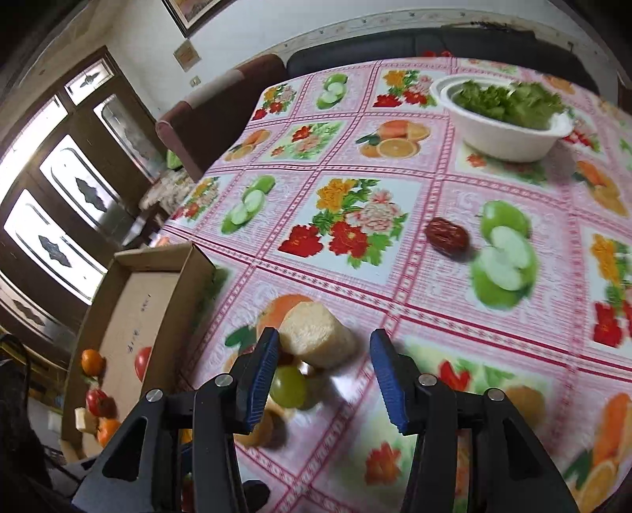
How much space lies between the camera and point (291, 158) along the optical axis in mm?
276

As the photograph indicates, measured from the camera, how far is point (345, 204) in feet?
0.657

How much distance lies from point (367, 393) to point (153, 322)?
8.36 inches

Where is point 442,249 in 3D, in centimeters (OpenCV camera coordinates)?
(7.5, -1.4, 13.8)

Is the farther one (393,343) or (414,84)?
(414,84)

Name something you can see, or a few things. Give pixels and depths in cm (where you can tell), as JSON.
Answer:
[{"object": "dark sofa", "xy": [395, 43]}, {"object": "pale chunk", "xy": [316, 340], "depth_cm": 11.3}]

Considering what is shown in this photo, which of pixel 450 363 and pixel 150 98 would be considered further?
pixel 150 98

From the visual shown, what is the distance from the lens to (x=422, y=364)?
0.116 m

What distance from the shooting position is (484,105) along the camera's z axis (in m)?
0.142

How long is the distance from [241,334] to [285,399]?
2.61 inches

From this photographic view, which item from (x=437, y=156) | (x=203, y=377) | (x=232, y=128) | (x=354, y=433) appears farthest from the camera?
(x=232, y=128)

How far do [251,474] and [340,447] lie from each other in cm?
6.2

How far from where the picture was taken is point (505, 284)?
117mm

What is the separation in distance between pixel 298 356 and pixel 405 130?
25.8 centimetres

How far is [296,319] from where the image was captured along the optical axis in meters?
0.123

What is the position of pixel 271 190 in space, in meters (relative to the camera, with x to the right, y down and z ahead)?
(-0.055, -0.088, 0.251)

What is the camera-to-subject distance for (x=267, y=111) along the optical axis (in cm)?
37.2

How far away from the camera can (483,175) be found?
16.3 centimetres
